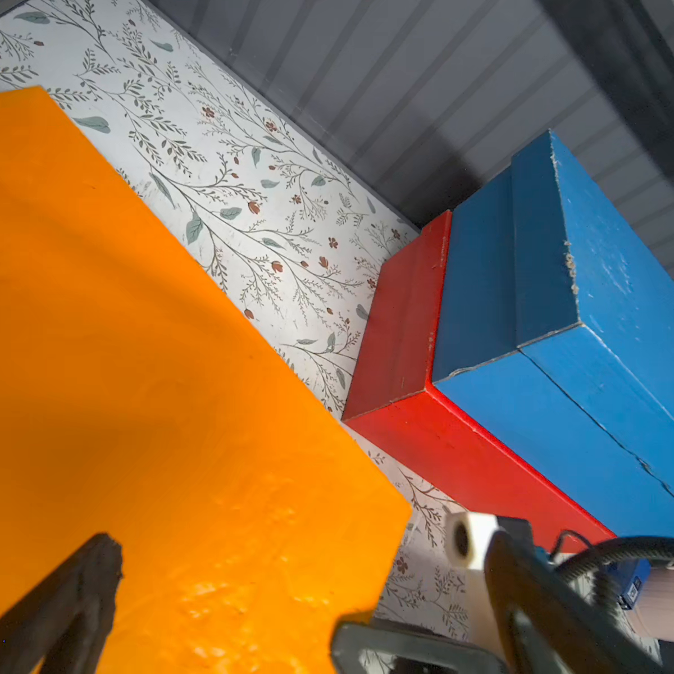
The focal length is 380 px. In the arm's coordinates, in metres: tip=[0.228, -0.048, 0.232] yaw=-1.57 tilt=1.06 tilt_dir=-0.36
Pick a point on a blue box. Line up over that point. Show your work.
Blue box: at (581, 359)
Spot straight below the gripper: (169, 550)
Gap right in the picture ~ 0.219 m
Gap up in the picture ~ 0.103 m
Picture right, in the arm's axes = (cos(yaw), sin(yaw)) = (cos(-1.57), sin(-1.57)) = (0.001, -1.000)
Picture up, in the arm's axes = (-sin(yaw), cos(yaw)) = (1.000, 0.001)
Move = gap right * picture right + gap up * picture up = 0.219 * (0.001, -1.000) + 0.103 * (1.000, 0.001) = (0.103, -0.219) m
Target = tip + move = (0.228, -0.048) + (0.103, -0.219) = (0.331, -0.267) m
Distance to move = sqrt(0.103**2 + (-0.219)**2) = 0.242 m
Already lined up (within 0.02 m)? 0.242 >= 0.02, so no
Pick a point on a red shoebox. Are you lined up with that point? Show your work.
Red shoebox: at (397, 410)
Spot straight below the gripper: (169, 550)
Gap right in the picture ~ 0.202 m
Gap up in the picture ~ 0.107 m
Picture right, in the arm's axes = (cos(yaw), sin(yaw)) = (cos(-1.57), sin(-1.57)) = (0.001, -1.000)
Picture up, in the arm's axes = (-sin(yaw), cos(yaw)) = (1.000, 0.001)
Move = gap right * picture right + gap up * picture up = 0.202 * (0.001, -1.000) + 0.107 * (1.000, 0.001) = (0.107, -0.202) m
Target = tip + move = (0.228, -0.048) + (0.107, -0.202) = (0.335, -0.250) m
Distance to move = sqrt(0.107**2 + (-0.202)**2) = 0.229 m
Lined up (within 0.02 m)? 0.229 >= 0.02, so no
